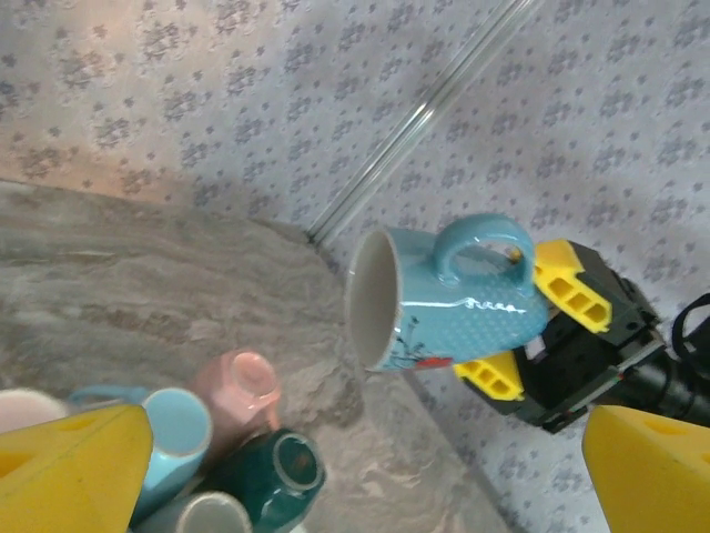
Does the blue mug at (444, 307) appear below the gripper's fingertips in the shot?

no

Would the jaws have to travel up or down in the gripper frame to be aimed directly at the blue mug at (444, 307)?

down

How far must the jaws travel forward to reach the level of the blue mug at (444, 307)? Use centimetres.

12.1 centimeters

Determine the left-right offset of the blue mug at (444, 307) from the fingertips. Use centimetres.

right: 4.0 centimeters

